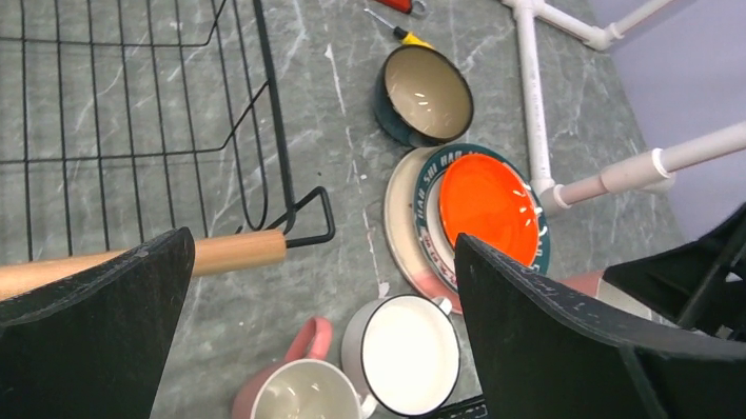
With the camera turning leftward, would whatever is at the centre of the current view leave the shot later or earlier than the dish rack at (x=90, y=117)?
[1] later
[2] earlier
2
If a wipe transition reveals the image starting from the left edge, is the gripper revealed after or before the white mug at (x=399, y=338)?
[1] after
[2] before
2
